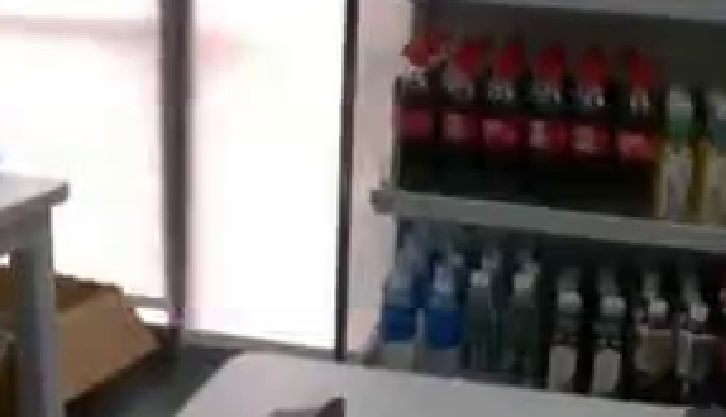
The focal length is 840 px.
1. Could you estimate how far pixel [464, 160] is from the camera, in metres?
about 1.38 metres
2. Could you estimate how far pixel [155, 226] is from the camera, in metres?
about 2.33 metres
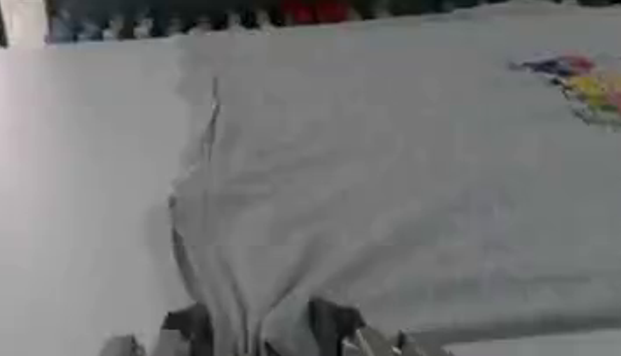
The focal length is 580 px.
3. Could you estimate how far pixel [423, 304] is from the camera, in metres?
about 0.24 metres
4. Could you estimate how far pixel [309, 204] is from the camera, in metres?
about 0.31 metres
